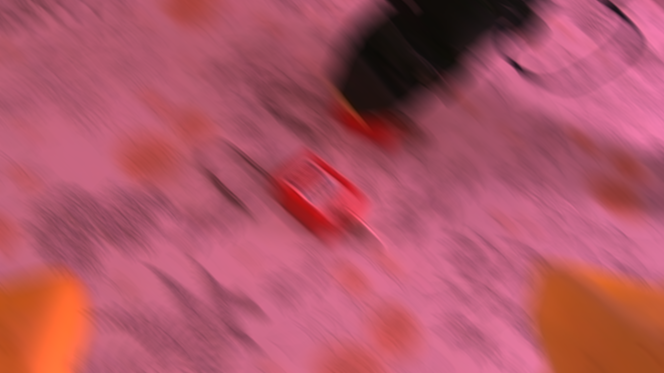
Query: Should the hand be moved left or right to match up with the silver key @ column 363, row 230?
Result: right
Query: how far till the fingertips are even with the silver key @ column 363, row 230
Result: 0.169 meters
